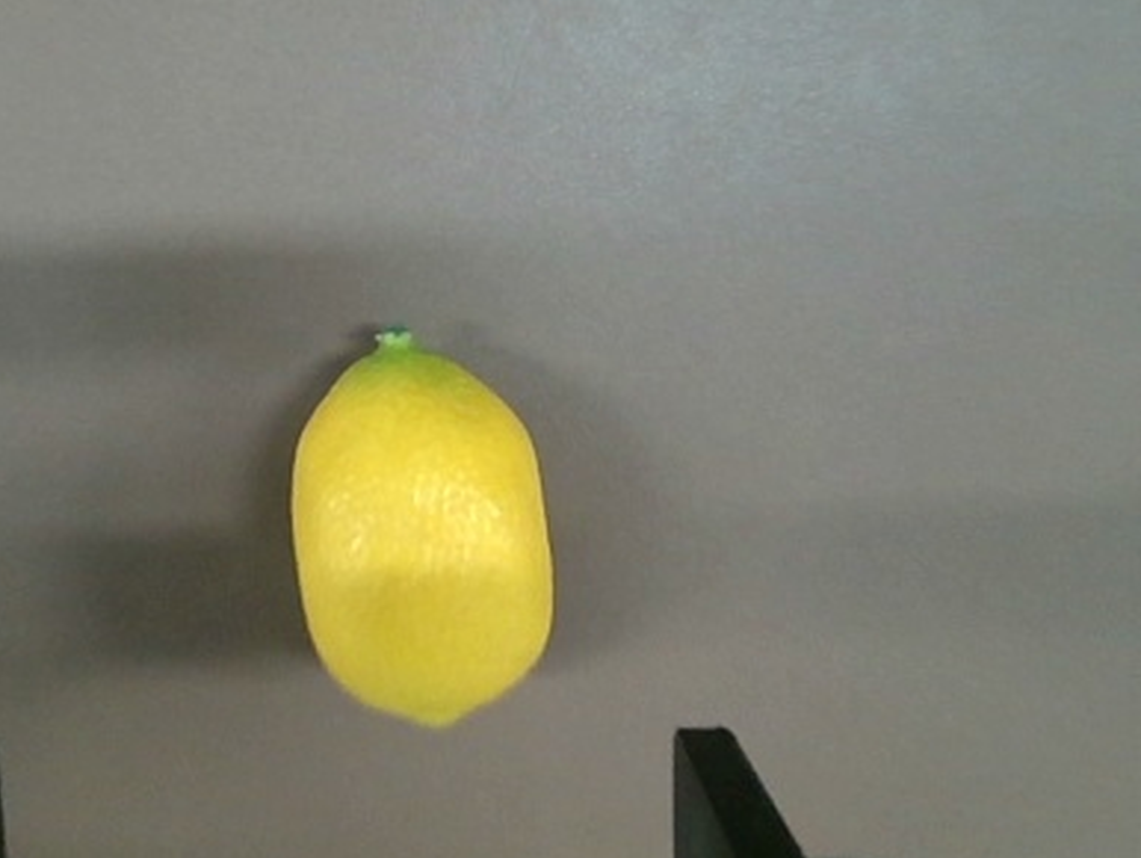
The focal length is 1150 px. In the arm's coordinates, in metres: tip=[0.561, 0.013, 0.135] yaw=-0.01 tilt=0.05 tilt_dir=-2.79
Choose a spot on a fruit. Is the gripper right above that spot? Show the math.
Fruit: pixel (421, 536)
Going straight down, the gripper lands at: (378, 554)
Gap right in the picture: about 0.009 m
Gap up in the picture: about 0.004 m
Picture right, in the arm's axes = (cos(yaw), sin(yaw)) = (cos(-0.01), sin(-0.01)) = (1.000, -0.010)
Picture up, in the arm's axes = (-sin(yaw), cos(yaw)) = (0.010, 1.000)
Move = gap right * picture right + gap up * picture up = 0.009 * (1.000, -0.010) + 0.004 * (0.010, 1.000) = (0.009, 0.004) m
New position = tip + move = (0.561, 0.013) + (0.009, 0.004) = (0.570, 0.017) m
Distance to move = sqrt(0.009^2 + 0.004^2) = 0.010 m
Lined up (within 0.02 m)? 0.010 < 0.02, so yes
